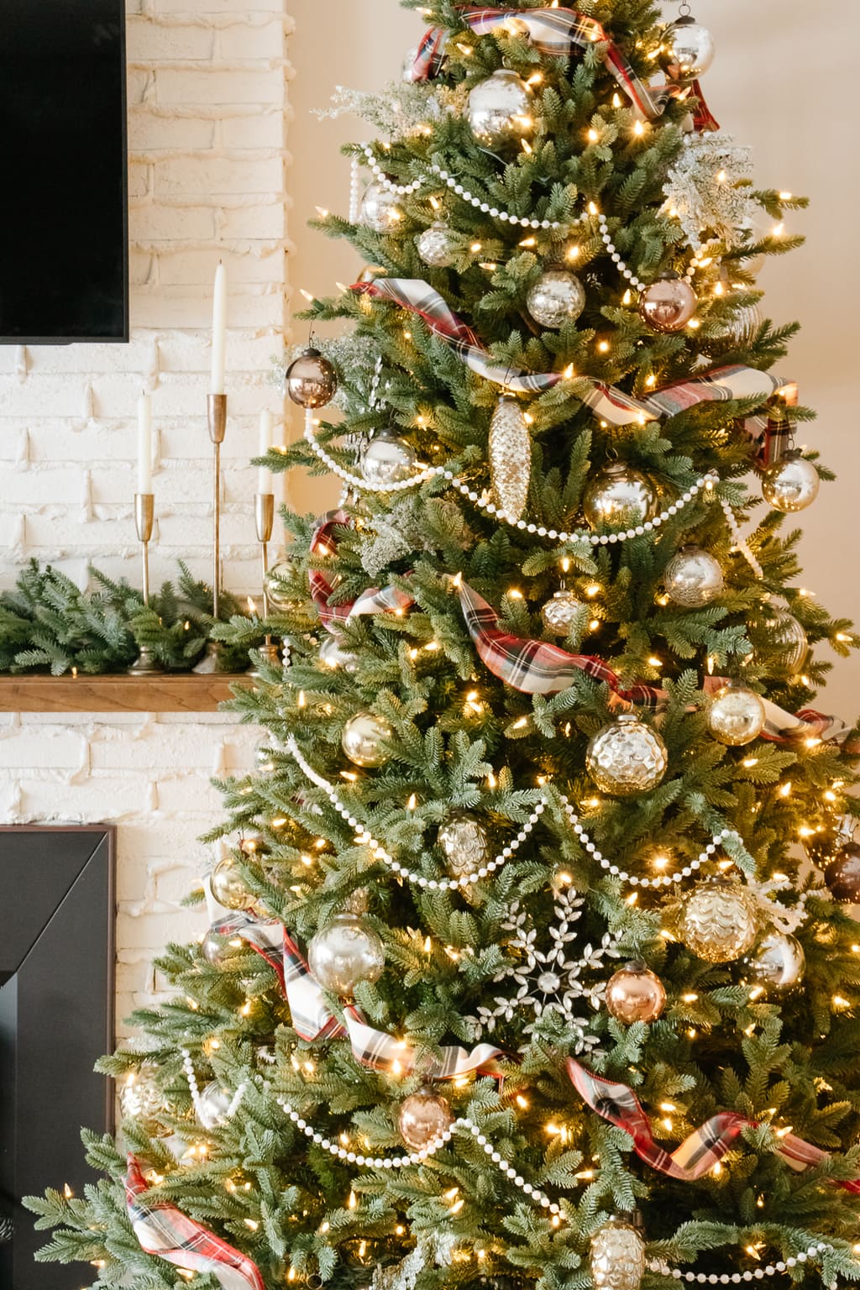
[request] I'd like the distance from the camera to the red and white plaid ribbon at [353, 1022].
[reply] About 170 centimetres.
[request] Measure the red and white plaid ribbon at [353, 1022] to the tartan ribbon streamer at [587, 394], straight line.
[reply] Close to 76 centimetres.
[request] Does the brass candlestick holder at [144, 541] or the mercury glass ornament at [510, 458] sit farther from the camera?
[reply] The brass candlestick holder is further away.
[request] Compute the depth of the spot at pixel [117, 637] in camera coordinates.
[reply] Approximately 234 centimetres.
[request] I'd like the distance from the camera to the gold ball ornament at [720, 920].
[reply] 165 centimetres from the camera.
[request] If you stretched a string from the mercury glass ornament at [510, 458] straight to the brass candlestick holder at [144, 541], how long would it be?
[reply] ~82 centimetres
